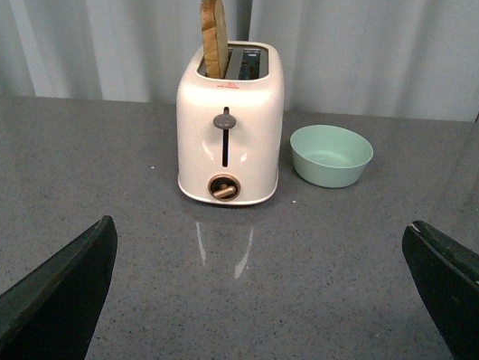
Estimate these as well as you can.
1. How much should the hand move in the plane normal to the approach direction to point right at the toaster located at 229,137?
left: 4 millimetres, then down: 112 millimetres
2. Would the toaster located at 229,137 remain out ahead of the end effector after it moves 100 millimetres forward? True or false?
true
